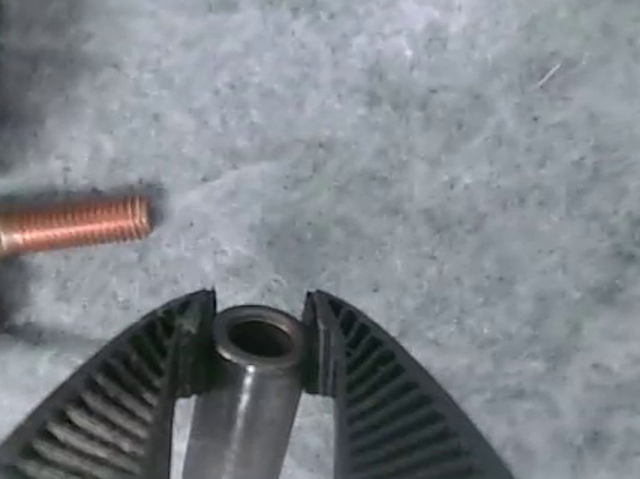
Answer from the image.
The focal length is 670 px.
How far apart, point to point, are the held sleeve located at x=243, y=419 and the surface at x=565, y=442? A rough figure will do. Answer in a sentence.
I get 8 centimetres.
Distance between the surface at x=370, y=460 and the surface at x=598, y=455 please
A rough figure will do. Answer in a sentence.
My estimate is 8 centimetres.
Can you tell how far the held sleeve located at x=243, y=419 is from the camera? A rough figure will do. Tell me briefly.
Close to 12 centimetres.
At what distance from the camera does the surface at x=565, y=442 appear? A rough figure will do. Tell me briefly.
Looks like 15 centimetres.
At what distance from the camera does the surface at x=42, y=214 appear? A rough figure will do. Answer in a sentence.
I'd estimate 14 centimetres.
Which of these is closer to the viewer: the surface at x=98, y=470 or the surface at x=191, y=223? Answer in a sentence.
The nearer one is the surface at x=98, y=470.
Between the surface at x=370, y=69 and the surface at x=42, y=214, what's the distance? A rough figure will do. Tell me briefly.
Estimated: 8 centimetres.
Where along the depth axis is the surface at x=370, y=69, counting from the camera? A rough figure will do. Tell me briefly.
14 centimetres, roughly.
